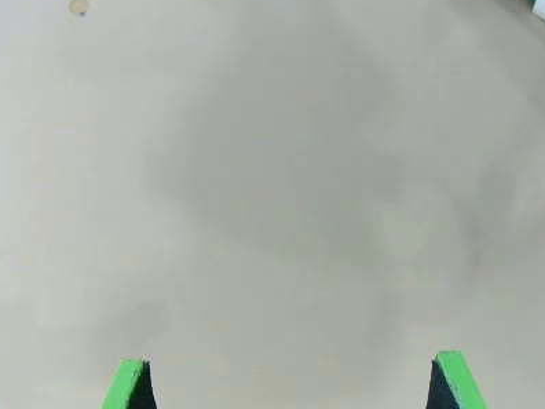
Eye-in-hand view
(1) Work out how far point 117,123 is from point 24,36. (in mm) No need to be exact. Reply in plain English.
Solution: Measured in 3D, the distance from point 117,123 to point 24,36 is 120 millimeters.
(2) Guess how far point 504,79 is from the lens. (in mm) No need to be exact. Reply in plain English.
Solution: In camera coordinates, point 504,79 has a depth of 285 millimeters.
(3) Straight-line distance, point 198,59 to point 514,408 (mm)? No need to be exact. Reply in plain English.
Solution: distance from point 198,59 to point 514,408 is roughly 313 millimeters
